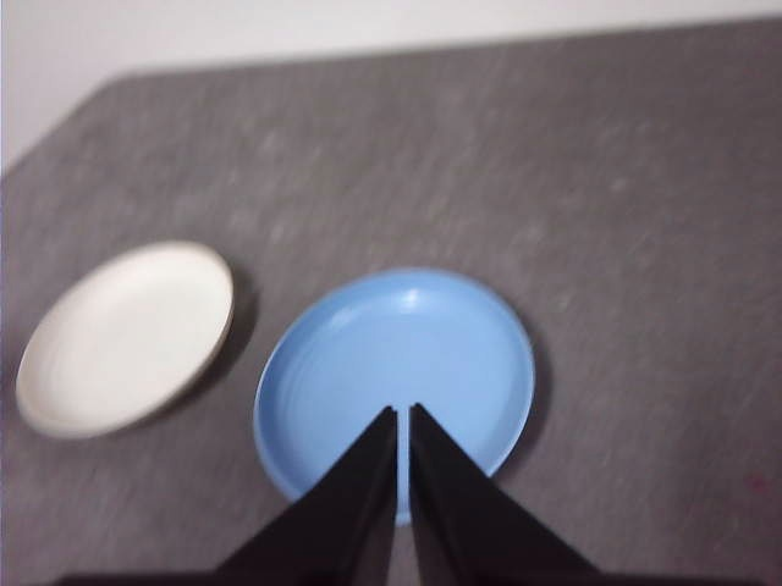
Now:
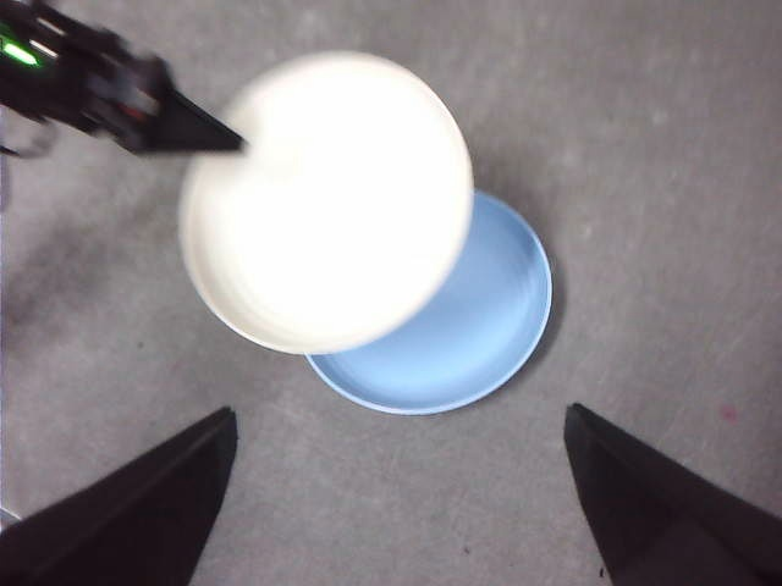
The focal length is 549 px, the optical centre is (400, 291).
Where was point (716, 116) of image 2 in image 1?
[675, 176]
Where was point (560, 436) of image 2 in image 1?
[568, 535]
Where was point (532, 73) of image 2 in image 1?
[487, 161]
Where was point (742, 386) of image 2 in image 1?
[766, 449]
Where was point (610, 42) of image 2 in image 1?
[558, 125]
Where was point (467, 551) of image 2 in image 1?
out of view
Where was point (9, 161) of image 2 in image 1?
out of view
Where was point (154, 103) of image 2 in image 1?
moved
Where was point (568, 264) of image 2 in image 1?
[549, 337]
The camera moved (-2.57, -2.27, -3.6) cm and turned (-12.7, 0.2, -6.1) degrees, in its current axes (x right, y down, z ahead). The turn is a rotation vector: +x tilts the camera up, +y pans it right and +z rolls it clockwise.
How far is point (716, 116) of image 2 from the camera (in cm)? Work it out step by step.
Same point in image 1: (675, 176)
Lens distortion: small
Without the rotation = (675, 176) rotated by (12.7, -0.2, 6.1) degrees = (710, 74)
Shift in y = 74 - 116 = -42 px
Pixels from centre = 74 - 291 = -217 px
Depth = (focal length · move down - pixels from centre · move ahead) / shift = (549 · (-2.27) - (-217) · (-3.6)) / (-42) = (-1246.23 - 781.2) / (-42) = -2027.43 / (-42) = 48.3 cm
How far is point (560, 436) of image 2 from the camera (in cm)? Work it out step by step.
Same point in image 1: (568, 535)
Lens distortion: small
Without the rotation = (568, 535) rotated by (12.7, -0.2, 6.1) degrees = (535, 415)
Shift in x = 535 - 560 = -25 px
Pixels from centre = 535 - 400 = 135 px
Depth = (focal length · move right - pixels from centre · move ahead) / shift = (549 · (-2.57) - 135 · (-3.6)) / (-25) = (-1410.93 - (-486)) / (-25) = -924.93 / (-25) = 37.0 cm
